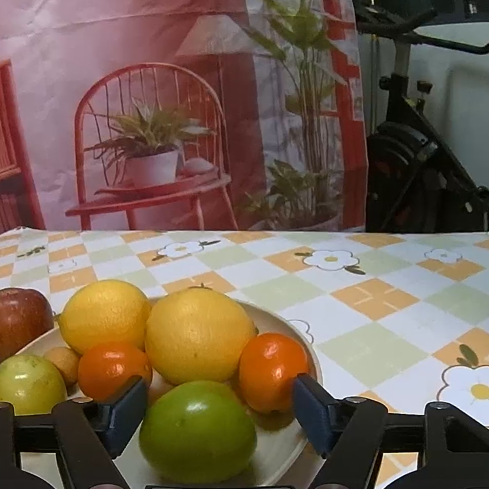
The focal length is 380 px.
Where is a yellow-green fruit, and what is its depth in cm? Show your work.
Position in the image: (199, 332)
Edges: (145, 338), (255, 331)
Size in pixels = √((255 - 145)² + (338 - 331)²) = 110 px
Real size ≈ 5.9 cm
Distance from the camera = focal length × real size / size in pixels = 380 × 5.9 / 110 = 20.4 cm
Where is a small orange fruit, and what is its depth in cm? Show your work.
Position in the image: (273, 360)
Edges: (253, 409), (285, 336)
Size in pixels = √((285 - 253)² + (409 - 336)²) = 80 px
Real size ≈ 4.0 cm
Distance from the camera = focal length × real size / size in pixels = 380 × 4.0 / 80 = 19.0 cm
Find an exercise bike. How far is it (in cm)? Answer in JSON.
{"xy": [421, 191], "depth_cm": 110.4}
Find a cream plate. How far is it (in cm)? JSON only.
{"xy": [282, 439], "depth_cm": 16.9}
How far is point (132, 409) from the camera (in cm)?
11.7
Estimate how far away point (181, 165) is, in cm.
100.4
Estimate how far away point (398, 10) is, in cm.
122.3
